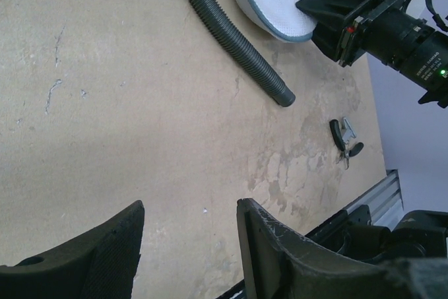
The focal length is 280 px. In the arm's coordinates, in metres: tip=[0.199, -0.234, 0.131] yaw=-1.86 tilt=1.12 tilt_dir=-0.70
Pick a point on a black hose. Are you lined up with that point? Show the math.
Black hose: at (237, 46)
Spot straight below the gripper: (109, 201)
Offset right in the image ≈ 0.132 m
Offset up in the image ≈ 0.178 m
Image right, in the arm's axes = (cos(yaw), sin(yaw)) = (cos(-1.86), sin(-1.86)) = (-0.285, -0.958)
Image up, in the arm's axes = (-sin(yaw), cos(yaw)) = (0.958, -0.285)
Move = offset right × image right + offset up × image up = 0.132 × (-0.285, -0.958) + 0.178 × (0.958, -0.285) = (0.133, -0.177) m
Goal = tip + move = (0.199, -0.234) + (0.133, -0.177) = (0.332, -0.411) m
Length of the move = √(0.133² + (-0.177)²) = 0.221 m
Lined up (within 0.02 m)? 0.221 ≥ 0.02, so no
